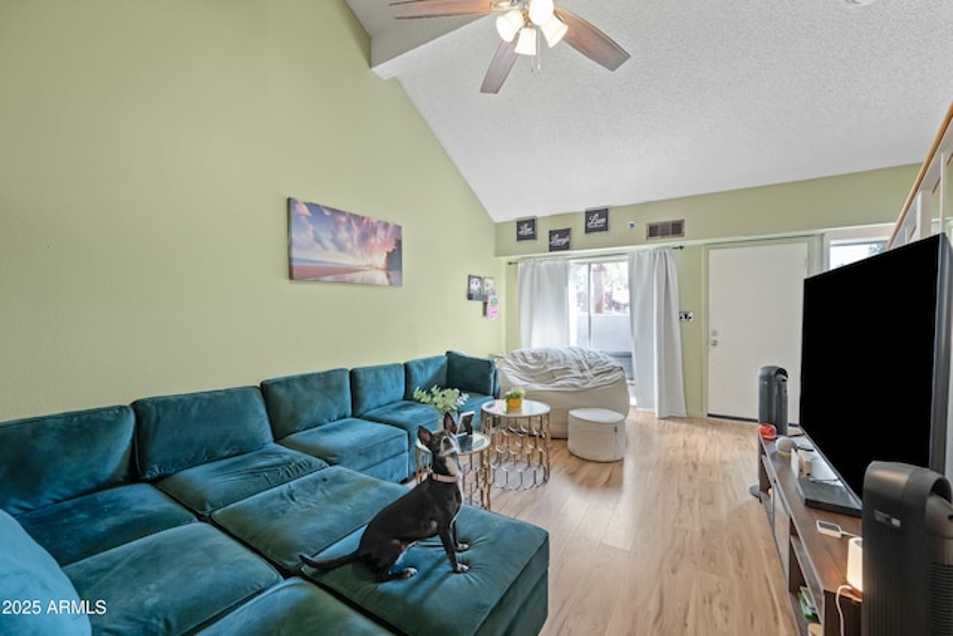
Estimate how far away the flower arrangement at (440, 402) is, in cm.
249.4
